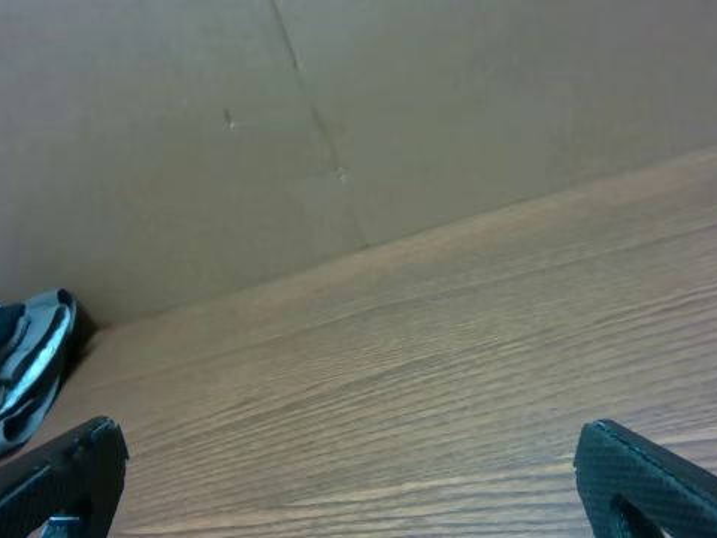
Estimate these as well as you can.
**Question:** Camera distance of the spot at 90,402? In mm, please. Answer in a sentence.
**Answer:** In this image, the depth of the spot at 90,402 is roughly 559mm.

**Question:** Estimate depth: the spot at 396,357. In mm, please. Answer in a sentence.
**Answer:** By my estimate, the spot at 396,357 is 424mm from the camera.

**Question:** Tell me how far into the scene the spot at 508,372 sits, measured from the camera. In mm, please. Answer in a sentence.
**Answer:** Seen from the camera, the spot at 508,372 lies at a depth of 360mm.

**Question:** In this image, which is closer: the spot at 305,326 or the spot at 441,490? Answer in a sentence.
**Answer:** Of the spot at 305,326 and the spot at 441,490, the shallower in depth is the spot at 441,490.

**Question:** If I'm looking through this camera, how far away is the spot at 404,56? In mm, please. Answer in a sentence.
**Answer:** The image puts the spot at 404,56 at a depth of 535mm.

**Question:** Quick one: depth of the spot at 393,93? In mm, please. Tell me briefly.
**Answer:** The spot at 393,93 lies at roughly 555mm from the camera.

